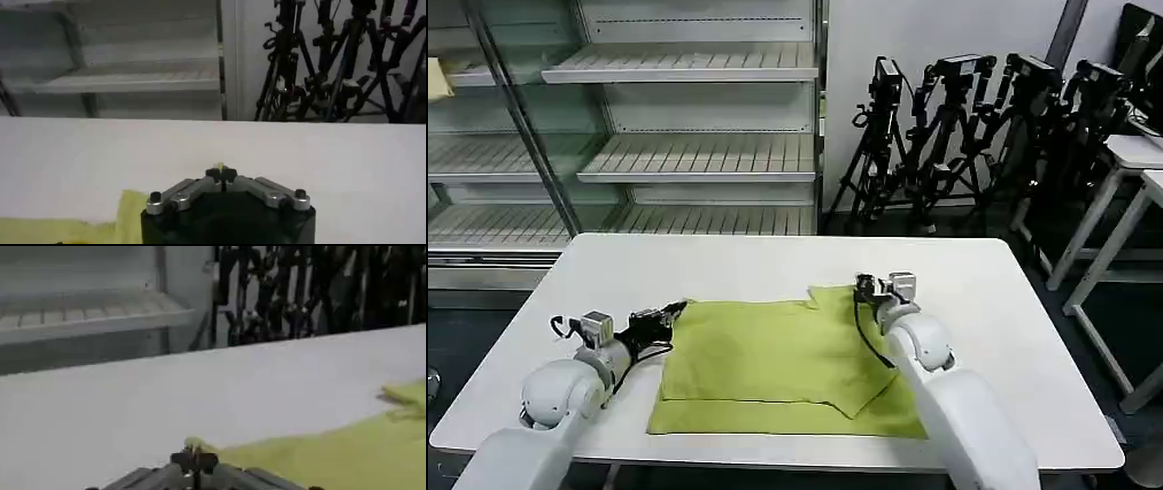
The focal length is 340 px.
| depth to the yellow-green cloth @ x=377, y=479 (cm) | 28 |
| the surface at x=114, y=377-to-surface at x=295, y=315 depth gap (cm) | 87 |
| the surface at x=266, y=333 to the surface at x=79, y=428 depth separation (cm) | 85 |
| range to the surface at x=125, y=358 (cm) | 129 |
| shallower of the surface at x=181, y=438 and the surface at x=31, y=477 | surface at x=31, y=477 |
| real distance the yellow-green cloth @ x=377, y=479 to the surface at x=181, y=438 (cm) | 16 |
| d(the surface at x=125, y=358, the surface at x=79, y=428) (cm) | 99 |
